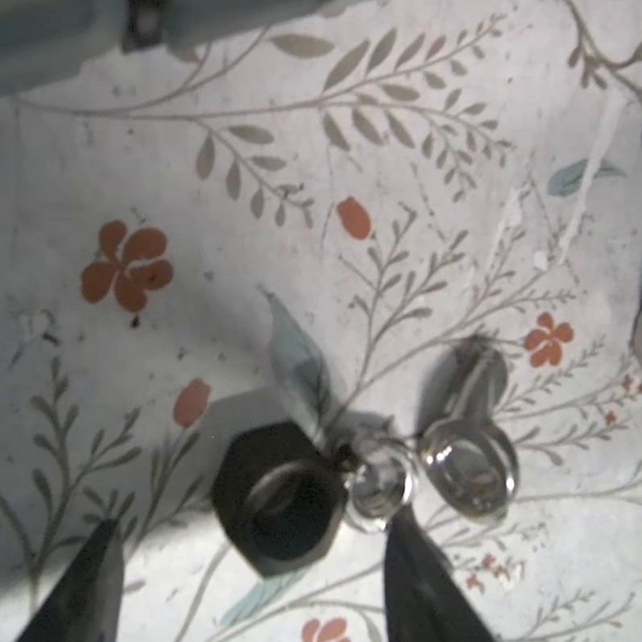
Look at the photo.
- the black nut @ (280, 494) grip opening: 2.2 centimetres.
